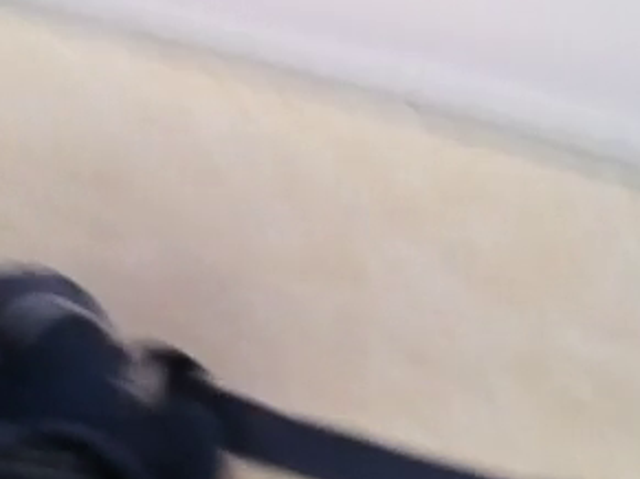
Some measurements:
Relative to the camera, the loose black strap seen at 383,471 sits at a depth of 0.418 meters.
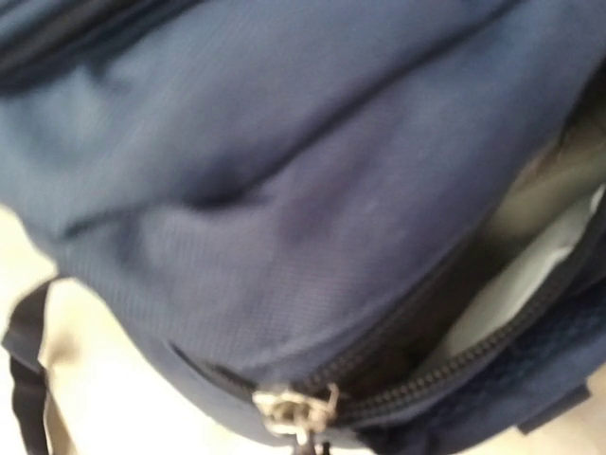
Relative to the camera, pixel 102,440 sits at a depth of 0.228 meters.
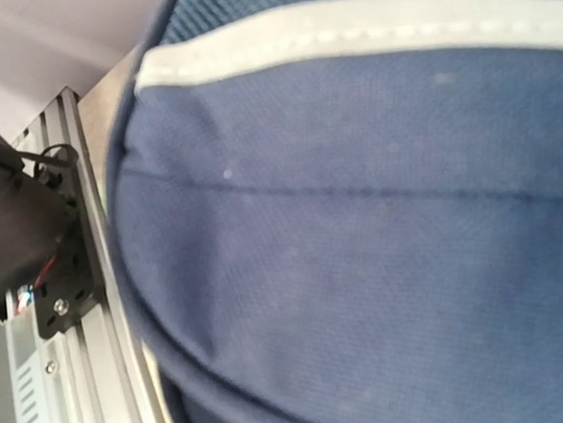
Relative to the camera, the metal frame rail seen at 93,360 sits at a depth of 0.360 meters.
